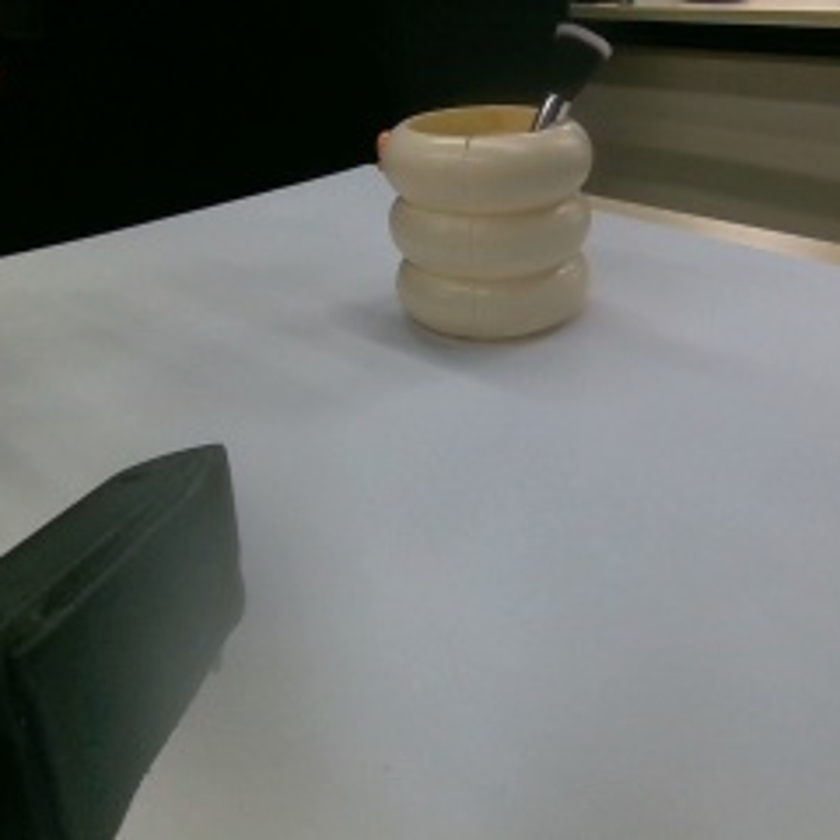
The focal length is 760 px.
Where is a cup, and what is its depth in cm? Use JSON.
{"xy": [491, 211], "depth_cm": 34.8}
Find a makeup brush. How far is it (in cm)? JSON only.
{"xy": [582, 50], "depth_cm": 34.7}
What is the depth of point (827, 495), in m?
0.271
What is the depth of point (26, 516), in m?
0.275
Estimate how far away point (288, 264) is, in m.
0.496
